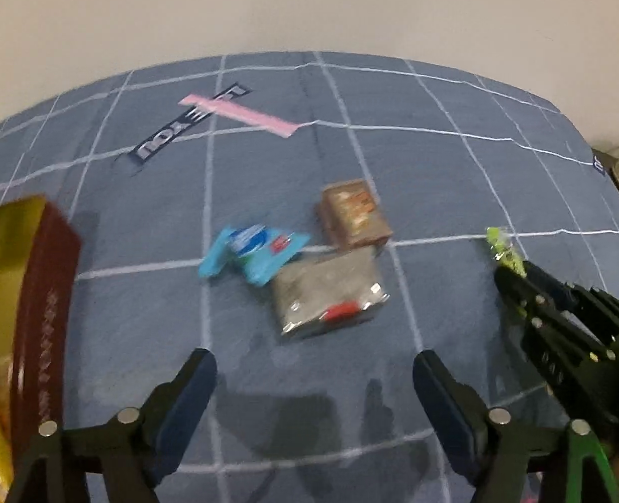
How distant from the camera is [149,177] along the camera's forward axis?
8.69 inches

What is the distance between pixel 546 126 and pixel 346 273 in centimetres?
44.7

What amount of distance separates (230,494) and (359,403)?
0.089 m

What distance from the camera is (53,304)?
0.475 feet

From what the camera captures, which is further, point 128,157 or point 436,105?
point 436,105

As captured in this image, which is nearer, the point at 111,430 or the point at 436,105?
the point at 111,430

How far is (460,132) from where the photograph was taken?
0.941 ft

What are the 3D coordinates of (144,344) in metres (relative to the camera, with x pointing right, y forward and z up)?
(-0.099, 0.160, -0.054)

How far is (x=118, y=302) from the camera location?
17.0cm

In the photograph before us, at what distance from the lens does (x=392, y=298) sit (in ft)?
0.616

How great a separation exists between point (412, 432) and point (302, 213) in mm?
158

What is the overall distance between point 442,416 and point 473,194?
8.61 inches

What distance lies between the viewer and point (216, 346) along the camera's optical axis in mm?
164

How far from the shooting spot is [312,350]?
168 mm

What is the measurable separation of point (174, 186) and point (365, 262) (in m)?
0.154

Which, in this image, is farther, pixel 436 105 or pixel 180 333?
pixel 436 105

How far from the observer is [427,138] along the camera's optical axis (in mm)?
273

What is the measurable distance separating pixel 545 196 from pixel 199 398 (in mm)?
356

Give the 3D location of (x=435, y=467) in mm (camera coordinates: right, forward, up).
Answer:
(73, 136, -124)

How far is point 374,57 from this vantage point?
1.157ft

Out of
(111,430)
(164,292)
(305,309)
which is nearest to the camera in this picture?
(111,430)

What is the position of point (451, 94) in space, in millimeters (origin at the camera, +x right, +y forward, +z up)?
(180, 329, 204)

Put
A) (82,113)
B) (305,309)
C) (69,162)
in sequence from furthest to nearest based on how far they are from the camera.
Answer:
(82,113)
(69,162)
(305,309)
